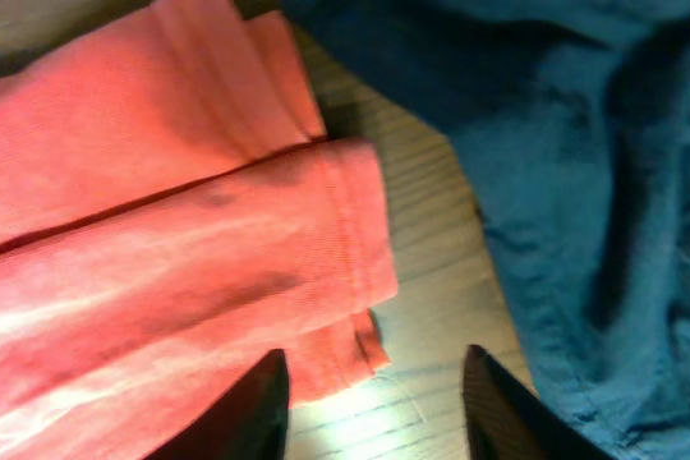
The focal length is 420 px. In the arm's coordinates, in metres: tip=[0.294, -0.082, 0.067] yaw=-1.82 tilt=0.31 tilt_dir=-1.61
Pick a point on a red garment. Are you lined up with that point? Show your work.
Red garment: pixel (170, 260)
Where the gripper would land: (319, 261)
Error right in the picture: about -0.050 m
Error up in the picture: about 0.004 m
Picture right, in the arm's axes = (cos(yaw), sin(yaw)) = (cos(-1.82), sin(-1.82)) = (-0.247, -0.969)
Picture up, in the arm's axes = (-sin(yaw), cos(yaw)) = (0.969, -0.247)
Move = error right * picture right + error up * picture up = -0.050 * (-0.247, -0.969) + 0.004 * (0.969, -0.247) = (0.016, 0.047) m
Target = tip + move = (0.294, -0.082) + (0.016, 0.047) = (0.310, -0.035) m
Length of the move = sqrt(0.016^2 + 0.047^2) = 0.050 m
Lined up (within 0.02 m)? 0.050 >= 0.02, so no
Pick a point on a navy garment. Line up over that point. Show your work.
Navy garment: pixel (602, 101)
Where the gripper would land: (319, 261)
Error right in the picture: about 0.113 m
Error up in the picture: about 0.056 m
Picture right, in the arm's axes = (cos(yaw), sin(yaw)) = (cos(-1.82), sin(-1.82)) = (-0.247, -0.969)
Picture up, in the arm's axes = (-sin(yaw), cos(yaw)) = (0.969, -0.247)
Move = error right * picture right + error up * picture up = 0.113 * (-0.247, -0.969) + 0.056 * (0.969, -0.247) = (0.026, -0.123) m
Target = tip + move = (0.294, -0.082) + (0.026, -0.123) = (0.320, -0.205) m
Length of the move = sqrt(0.026^2 + (-0.123)^2) = 0.126 m
Lined up before moving (within 0.02 m)? 0.126 >= 0.02, so no
